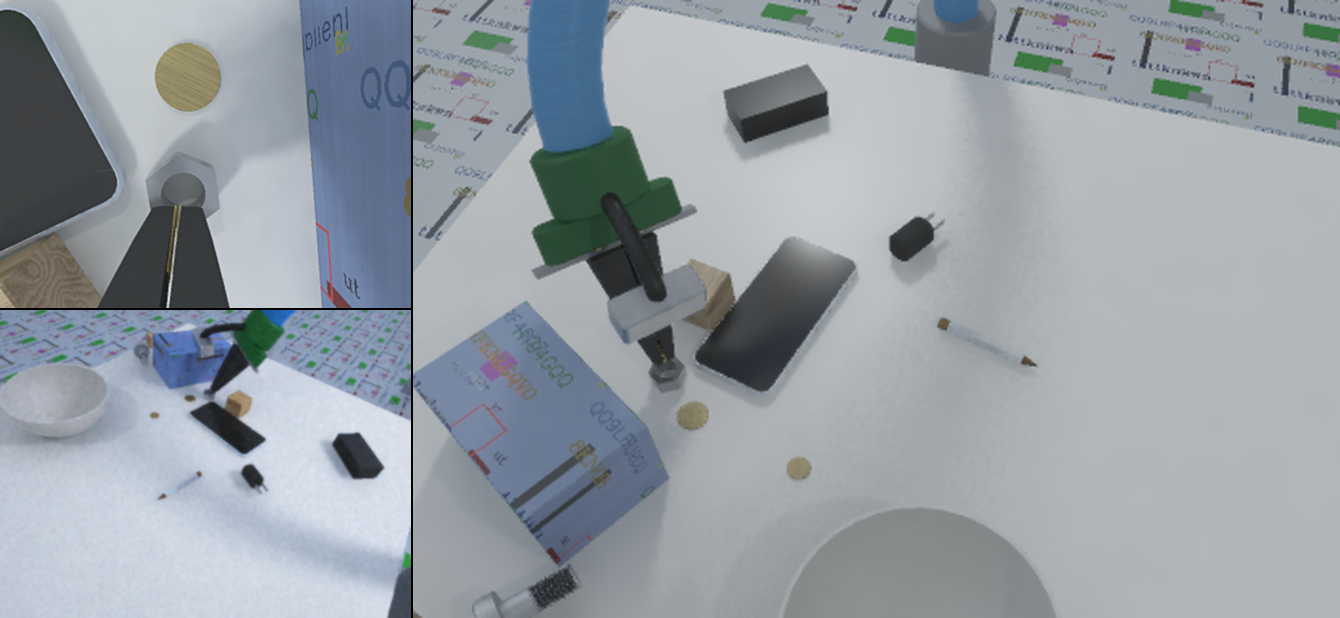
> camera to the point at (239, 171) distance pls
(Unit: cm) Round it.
12 centimeters
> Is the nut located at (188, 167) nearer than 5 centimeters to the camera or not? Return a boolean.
false
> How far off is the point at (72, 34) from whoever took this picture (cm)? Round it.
11 centimeters
